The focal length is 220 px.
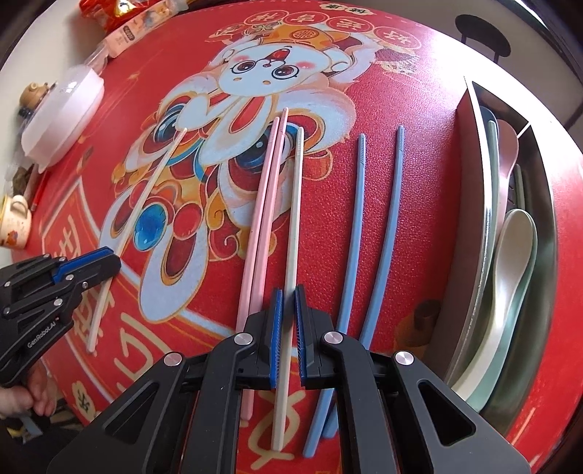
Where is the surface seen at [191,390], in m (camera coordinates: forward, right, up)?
(0.063, -0.034, -0.053)

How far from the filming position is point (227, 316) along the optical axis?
0.131 m

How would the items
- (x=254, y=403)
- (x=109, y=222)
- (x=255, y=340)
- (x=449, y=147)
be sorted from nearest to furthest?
(x=255, y=340) < (x=254, y=403) < (x=449, y=147) < (x=109, y=222)

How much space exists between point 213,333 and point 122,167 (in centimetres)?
18.9

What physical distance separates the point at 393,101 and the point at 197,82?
210 millimetres

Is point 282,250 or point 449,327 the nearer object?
point 449,327

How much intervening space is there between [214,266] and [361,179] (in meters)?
0.110

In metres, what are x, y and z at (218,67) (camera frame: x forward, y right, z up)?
(0.199, -0.082, 0.207)

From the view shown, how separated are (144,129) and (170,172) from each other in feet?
0.295

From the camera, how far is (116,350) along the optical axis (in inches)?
5.24

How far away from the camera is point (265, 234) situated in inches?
5.34

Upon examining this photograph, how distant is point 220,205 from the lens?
15.0 centimetres

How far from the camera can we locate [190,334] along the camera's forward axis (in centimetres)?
13.1

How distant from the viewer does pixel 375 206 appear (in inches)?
5.33

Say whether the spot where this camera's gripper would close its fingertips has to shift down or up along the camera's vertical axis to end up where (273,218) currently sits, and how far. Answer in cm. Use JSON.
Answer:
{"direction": "up", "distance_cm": 5.1}

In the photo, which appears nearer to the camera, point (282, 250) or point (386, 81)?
point (282, 250)

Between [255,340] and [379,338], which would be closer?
[255,340]

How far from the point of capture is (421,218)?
13.0 cm

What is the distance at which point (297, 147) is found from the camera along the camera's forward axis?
0.152 meters

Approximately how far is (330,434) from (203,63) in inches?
15.33

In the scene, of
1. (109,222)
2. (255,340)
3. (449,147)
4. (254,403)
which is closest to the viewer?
(255,340)

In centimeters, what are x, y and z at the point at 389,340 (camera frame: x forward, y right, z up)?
(11.5, 6.1, -5.8)

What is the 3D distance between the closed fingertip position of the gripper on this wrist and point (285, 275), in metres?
0.018

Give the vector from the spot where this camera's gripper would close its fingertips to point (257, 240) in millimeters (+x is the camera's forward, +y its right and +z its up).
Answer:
(6, -19, 38)

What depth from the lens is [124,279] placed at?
0.147 meters

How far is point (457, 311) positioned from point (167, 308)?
0.179 meters

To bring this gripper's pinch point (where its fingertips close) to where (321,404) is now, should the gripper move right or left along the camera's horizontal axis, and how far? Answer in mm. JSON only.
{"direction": "right", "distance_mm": 19}
